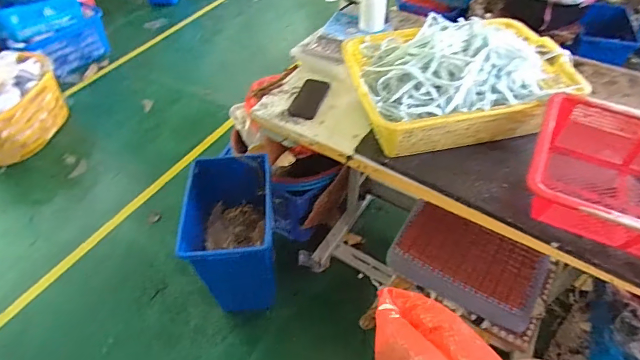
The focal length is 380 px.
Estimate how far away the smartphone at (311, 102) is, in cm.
106.1
